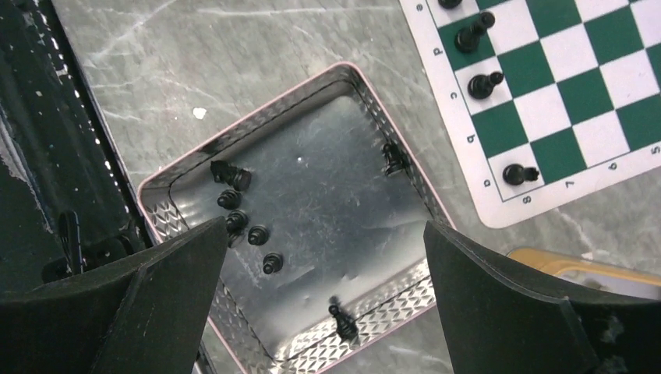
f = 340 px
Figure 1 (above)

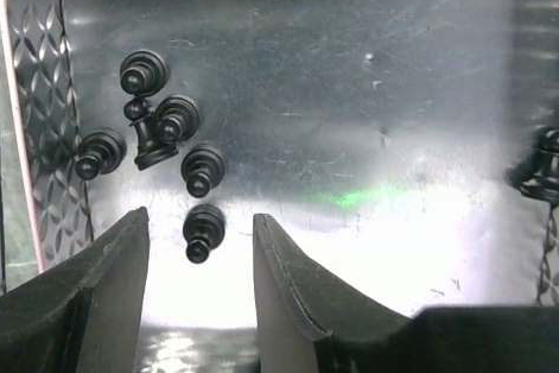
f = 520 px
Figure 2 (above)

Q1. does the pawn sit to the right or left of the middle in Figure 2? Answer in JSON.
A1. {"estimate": "right"}

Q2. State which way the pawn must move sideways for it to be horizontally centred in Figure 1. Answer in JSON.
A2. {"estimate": "left"}

